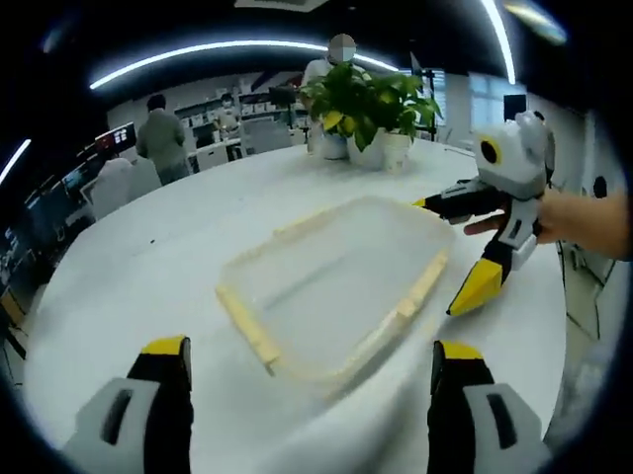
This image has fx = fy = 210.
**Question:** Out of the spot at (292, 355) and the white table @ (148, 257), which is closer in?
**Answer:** spot at (292, 355)

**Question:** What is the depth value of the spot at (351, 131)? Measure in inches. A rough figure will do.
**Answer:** 18

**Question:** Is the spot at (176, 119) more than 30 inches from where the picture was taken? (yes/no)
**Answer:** Yes.

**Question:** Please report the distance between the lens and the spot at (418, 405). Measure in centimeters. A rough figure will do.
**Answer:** 10

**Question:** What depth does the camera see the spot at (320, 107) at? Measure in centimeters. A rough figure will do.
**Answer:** 49

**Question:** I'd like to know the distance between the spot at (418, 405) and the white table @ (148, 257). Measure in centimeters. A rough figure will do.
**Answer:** 41

